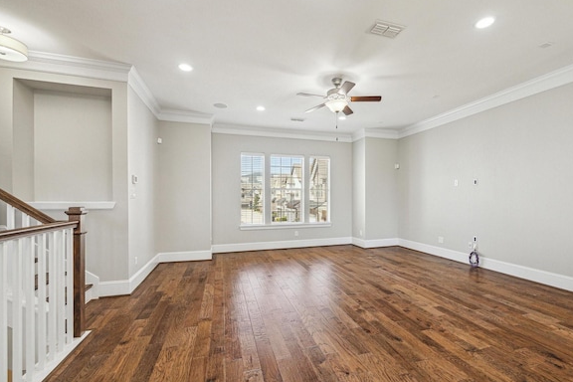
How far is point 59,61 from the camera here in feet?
10.6

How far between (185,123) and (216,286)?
3.24 metres

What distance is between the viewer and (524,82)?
3.66m

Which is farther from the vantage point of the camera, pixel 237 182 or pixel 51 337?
pixel 237 182

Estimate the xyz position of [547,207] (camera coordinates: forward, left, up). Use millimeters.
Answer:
(3461, -3635, -230)

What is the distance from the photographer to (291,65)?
329cm

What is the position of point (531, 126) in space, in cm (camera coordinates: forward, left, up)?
(367, -358, 93)

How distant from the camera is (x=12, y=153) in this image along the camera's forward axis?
3.14m

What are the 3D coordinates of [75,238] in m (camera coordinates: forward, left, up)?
(2.38, 1.86, -0.42)

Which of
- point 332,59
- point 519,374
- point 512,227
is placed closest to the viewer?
point 519,374

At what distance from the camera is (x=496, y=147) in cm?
414

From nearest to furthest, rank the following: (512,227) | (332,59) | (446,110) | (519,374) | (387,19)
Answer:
(519,374), (387,19), (332,59), (512,227), (446,110)

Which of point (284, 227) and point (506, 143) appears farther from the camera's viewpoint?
point (284, 227)

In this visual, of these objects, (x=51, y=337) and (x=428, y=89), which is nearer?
(x=51, y=337)

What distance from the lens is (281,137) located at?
636 centimetres

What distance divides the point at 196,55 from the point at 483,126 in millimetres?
4627

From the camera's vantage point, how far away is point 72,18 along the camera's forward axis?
2.54 m

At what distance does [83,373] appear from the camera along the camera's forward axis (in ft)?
6.12

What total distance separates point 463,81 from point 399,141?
285 cm

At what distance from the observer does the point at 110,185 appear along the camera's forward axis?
3.55m

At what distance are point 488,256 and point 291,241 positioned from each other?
387cm

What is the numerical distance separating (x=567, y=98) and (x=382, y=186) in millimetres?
3492

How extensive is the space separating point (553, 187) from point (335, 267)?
330 centimetres
